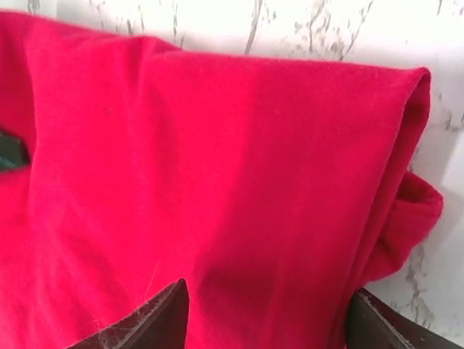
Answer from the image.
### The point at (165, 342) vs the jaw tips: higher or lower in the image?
lower

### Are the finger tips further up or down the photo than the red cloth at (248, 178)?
down

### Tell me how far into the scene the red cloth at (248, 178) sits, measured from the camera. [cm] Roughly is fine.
14 cm

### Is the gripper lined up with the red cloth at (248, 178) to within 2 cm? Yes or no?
no

